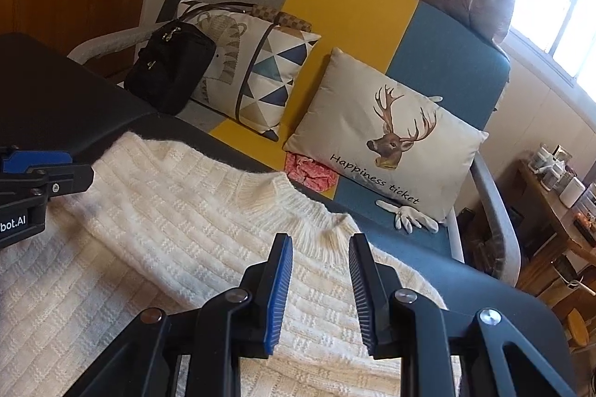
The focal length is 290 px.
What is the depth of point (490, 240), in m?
1.060
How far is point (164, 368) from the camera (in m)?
0.051
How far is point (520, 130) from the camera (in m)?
1.020
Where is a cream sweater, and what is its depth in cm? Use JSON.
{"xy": [168, 229], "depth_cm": 22.8}
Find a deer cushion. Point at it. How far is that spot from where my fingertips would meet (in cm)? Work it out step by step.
Where the fingertips would meet: pixel (322, 243), depth: about 12.9 cm
Deer cushion: pixel (378, 133), depth: about 72.0 cm
Forward = object depth - fingertip depth = 72.0 - 12.9 = 59.1 cm
Right of the fingertips: about 14.9 cm
Down from the fingertips: about -11.9 cm
Total distance = sqrt(forward^2 + right^2 + down^2) = sqrt(59.1^2 + 14.9^2 + (-11.9)^2) = 62.1 cm
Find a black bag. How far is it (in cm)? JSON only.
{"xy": [170, 66], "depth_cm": 64.8}
